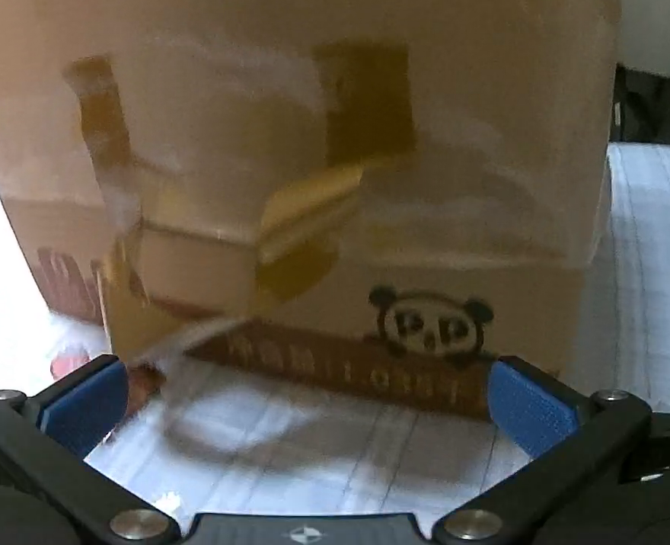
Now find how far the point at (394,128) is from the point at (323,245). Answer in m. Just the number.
0.052
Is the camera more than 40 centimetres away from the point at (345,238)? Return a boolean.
false
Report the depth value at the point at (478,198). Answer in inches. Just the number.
7.0
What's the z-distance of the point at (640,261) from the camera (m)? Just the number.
0.318
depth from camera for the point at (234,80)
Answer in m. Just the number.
0.182
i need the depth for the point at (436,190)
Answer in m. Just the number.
0.181
